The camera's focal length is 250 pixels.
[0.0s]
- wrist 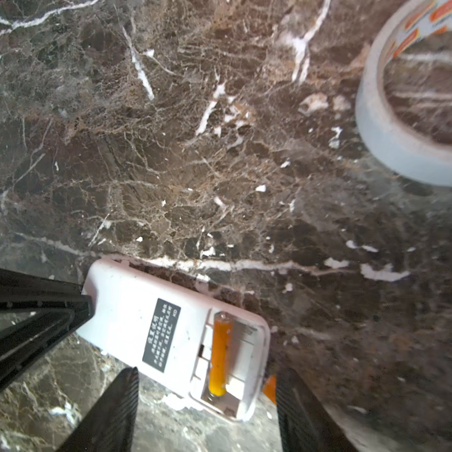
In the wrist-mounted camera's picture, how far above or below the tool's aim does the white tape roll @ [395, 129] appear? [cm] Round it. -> 8 up
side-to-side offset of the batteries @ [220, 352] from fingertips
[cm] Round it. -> 1 right
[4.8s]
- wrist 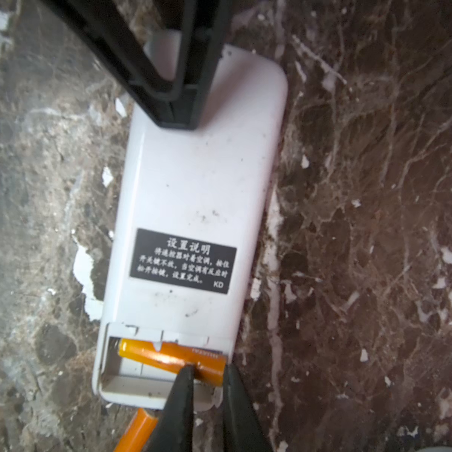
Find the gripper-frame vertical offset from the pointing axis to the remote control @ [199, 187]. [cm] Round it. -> 6 up
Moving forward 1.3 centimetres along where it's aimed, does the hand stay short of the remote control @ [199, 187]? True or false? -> true
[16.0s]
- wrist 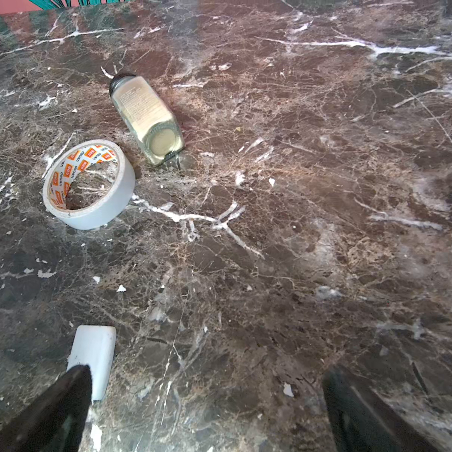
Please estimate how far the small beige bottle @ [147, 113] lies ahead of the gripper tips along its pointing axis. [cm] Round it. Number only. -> 21
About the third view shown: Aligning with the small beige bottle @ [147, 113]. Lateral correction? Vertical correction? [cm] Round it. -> 5 left, 8 up
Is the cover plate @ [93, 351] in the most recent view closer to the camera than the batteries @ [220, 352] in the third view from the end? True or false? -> false
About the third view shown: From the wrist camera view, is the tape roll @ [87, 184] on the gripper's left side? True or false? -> true
